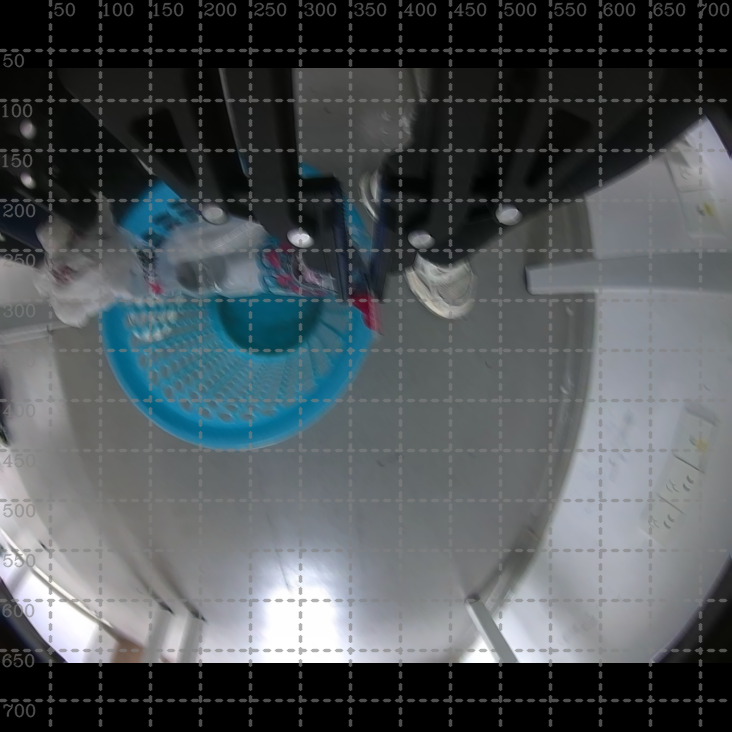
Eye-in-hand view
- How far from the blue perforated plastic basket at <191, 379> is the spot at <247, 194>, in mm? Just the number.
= 287
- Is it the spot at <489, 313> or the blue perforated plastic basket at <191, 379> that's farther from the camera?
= spot at <489, 313>
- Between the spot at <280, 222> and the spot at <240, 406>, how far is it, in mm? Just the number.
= 241
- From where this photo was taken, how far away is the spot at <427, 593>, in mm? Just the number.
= 633
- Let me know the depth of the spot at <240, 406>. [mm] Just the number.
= 270
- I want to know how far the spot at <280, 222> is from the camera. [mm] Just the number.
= 70
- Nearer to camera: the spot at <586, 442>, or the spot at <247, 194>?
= spot at <247, 194>
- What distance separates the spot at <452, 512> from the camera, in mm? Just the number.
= 569
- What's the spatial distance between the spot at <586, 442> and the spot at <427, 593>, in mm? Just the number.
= 644
